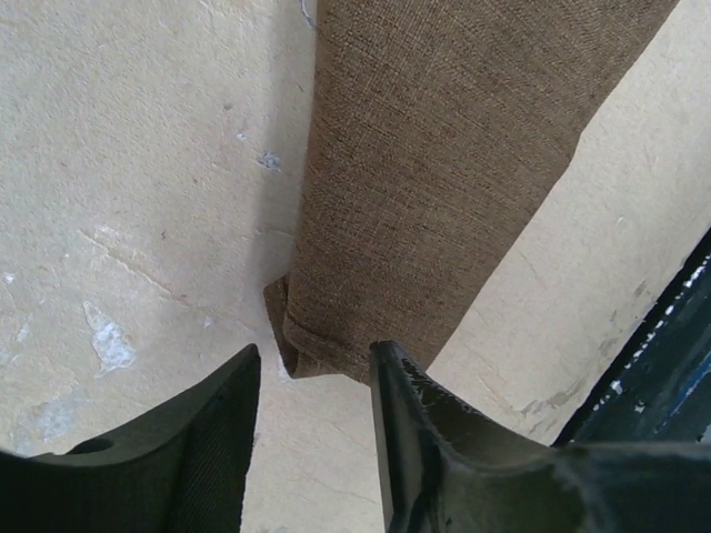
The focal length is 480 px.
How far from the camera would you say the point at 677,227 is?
9.62 inches

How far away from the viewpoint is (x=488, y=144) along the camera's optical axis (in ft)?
0.497

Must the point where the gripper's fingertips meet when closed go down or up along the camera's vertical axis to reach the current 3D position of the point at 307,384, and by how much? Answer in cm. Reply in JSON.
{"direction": "down", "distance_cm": 2.5}

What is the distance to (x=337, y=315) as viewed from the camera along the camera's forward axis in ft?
0.530

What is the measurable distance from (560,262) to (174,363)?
6.96 inches

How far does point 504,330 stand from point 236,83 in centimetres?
16.4

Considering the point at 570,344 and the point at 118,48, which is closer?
the point at 118,48

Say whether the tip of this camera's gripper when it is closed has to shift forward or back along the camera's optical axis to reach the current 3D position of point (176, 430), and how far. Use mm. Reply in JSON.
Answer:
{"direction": "back", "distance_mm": 65}

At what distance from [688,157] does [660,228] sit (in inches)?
1.40

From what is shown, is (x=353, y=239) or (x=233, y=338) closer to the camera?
(x=353, y=239)

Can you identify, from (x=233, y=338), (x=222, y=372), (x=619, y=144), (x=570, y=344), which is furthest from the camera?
(x=570, y=344)

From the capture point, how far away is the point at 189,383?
7.34 inches

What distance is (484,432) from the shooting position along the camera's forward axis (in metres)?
0.084

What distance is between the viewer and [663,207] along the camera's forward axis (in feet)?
0.771

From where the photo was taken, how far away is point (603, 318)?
25.4cm

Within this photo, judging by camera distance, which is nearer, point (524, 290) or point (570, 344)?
point (524, 290)

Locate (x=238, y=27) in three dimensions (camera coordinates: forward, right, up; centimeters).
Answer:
(14.3, -3.5, 7.2)

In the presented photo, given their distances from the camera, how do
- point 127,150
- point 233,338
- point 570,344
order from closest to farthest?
point 127,150
point 233,338
point 570,344

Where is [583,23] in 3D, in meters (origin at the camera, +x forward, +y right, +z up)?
(0.144, 0.068, 0.073)

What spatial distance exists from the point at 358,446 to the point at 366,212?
0.134 metres

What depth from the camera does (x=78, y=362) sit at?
16.8 centimetres

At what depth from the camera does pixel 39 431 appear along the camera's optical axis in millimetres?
173

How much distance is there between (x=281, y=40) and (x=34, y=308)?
4.68 inches

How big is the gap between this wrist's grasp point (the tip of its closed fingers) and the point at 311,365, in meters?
0.023

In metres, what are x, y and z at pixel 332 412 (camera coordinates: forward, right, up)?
(0.217, -0.011, -0.067)

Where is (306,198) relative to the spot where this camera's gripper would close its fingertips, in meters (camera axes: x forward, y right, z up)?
(0.001, -0.005, 0.048)

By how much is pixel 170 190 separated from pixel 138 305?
1.72 inches
